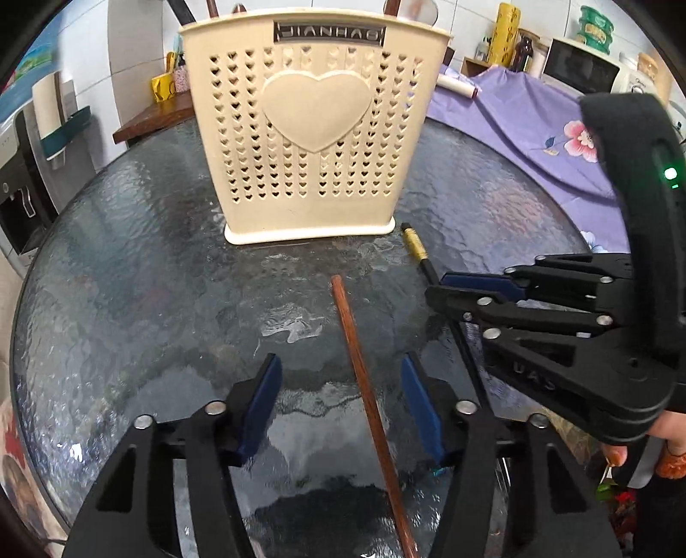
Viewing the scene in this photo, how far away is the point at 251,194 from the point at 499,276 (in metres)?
0.160

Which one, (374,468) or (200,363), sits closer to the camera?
(374,468)

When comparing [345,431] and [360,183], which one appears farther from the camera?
[360,183]

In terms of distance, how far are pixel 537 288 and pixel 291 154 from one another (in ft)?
0.529

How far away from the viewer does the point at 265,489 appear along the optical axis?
9.6 centimetres

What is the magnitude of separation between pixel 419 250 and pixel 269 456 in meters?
0.168

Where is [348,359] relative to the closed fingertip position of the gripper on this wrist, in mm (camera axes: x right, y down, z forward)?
(4, 4, 13)

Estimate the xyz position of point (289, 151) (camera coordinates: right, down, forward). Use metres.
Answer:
(-0.031, -0.079, 0.135)

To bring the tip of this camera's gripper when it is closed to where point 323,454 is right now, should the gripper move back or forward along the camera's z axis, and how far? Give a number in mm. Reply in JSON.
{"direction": "back", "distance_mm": 20}

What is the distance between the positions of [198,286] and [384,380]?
5.30 inches

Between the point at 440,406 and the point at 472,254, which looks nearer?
the point at 440,406

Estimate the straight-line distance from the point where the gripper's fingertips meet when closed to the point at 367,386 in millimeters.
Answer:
23

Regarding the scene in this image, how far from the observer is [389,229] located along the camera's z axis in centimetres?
20.3

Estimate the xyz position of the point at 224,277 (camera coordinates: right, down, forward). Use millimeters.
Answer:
(-82, -8, 169)

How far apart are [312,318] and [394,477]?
10.2cm

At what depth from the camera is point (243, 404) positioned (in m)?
0.080

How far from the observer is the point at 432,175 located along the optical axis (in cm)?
28.4

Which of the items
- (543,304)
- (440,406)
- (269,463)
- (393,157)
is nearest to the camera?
(440,406)

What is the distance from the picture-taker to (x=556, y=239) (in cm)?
24.6

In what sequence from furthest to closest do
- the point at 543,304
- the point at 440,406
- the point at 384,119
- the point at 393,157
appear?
the point at 543,304
the point at 393,157
the point at 384,119
the point at 440,406

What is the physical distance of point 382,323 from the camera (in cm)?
15.9

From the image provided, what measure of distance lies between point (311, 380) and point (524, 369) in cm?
10.3

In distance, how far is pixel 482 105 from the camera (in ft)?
1.670

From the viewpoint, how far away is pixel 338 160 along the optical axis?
0.146 metres

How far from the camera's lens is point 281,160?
0.139 meters

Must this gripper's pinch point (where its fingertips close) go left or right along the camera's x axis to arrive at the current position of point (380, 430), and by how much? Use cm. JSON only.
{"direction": "right", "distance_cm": 2.0}

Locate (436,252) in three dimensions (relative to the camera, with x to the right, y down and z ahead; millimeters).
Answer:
(76, -29, 201)
